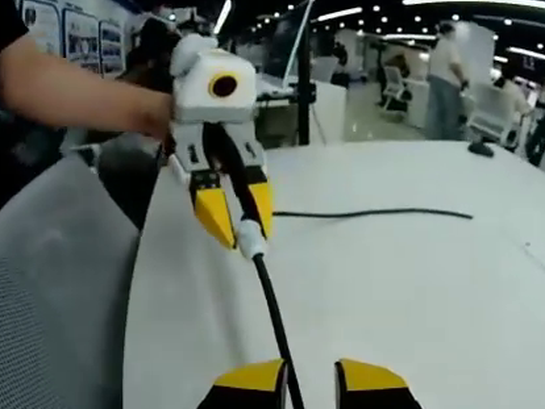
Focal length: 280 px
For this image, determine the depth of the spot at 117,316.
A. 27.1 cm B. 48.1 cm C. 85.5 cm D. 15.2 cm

A

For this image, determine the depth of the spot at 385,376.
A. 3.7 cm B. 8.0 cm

B

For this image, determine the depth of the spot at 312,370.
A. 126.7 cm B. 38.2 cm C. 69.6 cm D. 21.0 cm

D

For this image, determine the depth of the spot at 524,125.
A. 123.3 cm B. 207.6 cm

B

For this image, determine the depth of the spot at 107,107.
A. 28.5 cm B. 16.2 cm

A

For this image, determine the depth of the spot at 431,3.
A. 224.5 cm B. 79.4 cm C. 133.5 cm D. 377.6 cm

D

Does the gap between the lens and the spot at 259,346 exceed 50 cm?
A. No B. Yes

A

